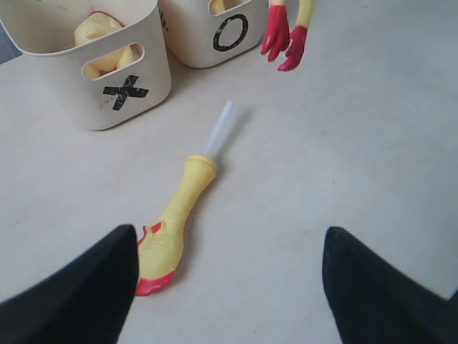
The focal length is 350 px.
- Could you estimate how far the white tube @ column 219, row 130 is from the fingertips of the gripper? Tell me briefly.
- approx 383 millimeters
